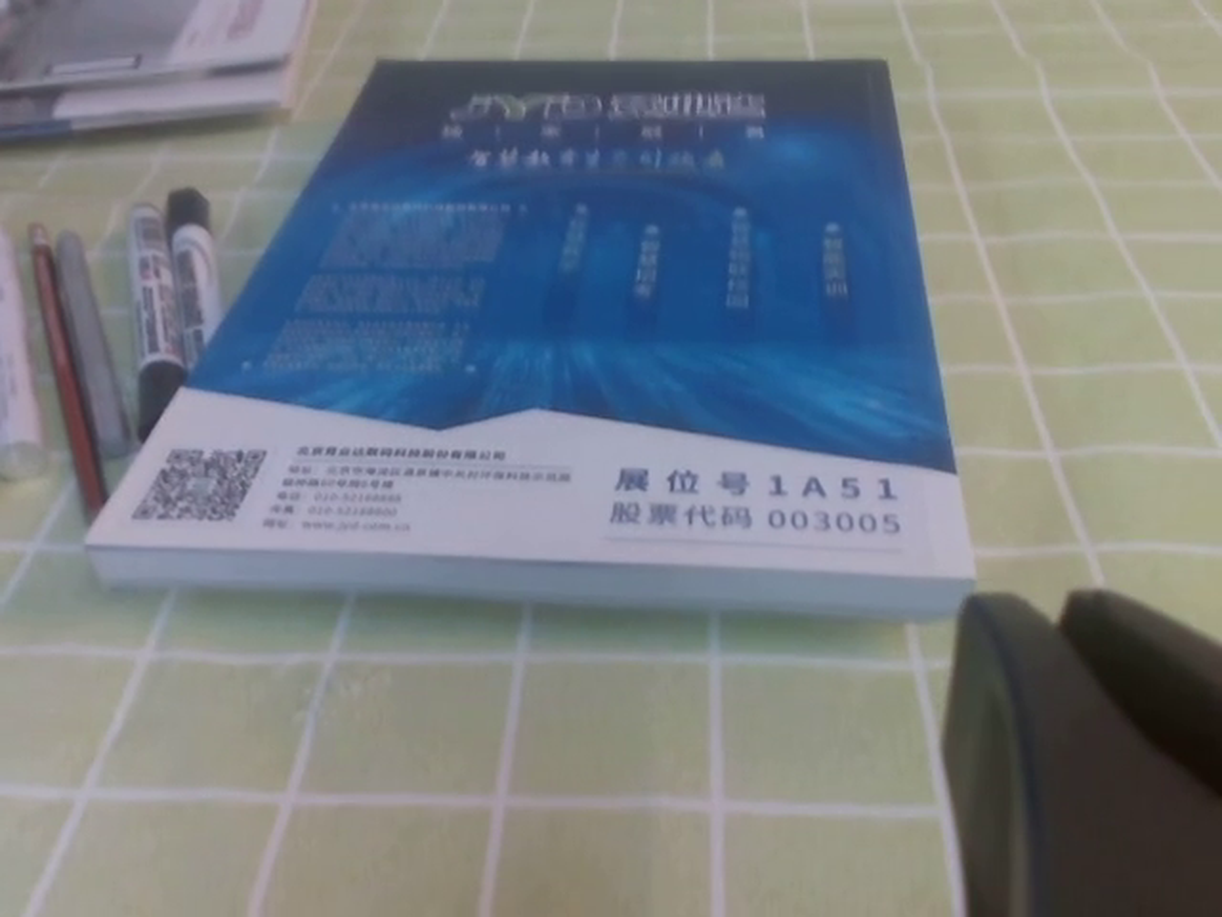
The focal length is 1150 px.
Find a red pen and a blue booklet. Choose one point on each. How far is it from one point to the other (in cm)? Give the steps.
Red pen: at (86, 463), depth ~ 34.8 cm
Blue booklet: at (579, 335), depth ~ 33.8 cm
Difference in the image plane ~ 15.2 cm
Depth difference = 34.8 - 33.8 = 1.0 cm
Distance = sqrt(difference in the image plane**2 + depth difference**2) = sqrt(15.2**2 + 1.0**2) = 15.2 cm
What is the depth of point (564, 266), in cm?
36.8
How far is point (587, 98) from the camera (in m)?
0.461
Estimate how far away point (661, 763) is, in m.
0.261
